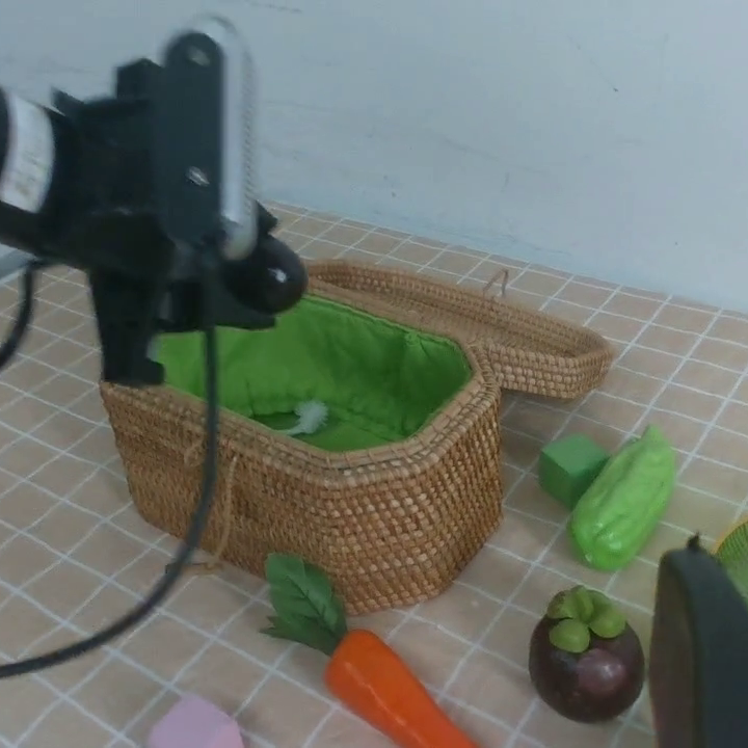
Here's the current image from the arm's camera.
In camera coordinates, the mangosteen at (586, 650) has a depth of 50 cm.
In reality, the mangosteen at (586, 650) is 6 cm wide.
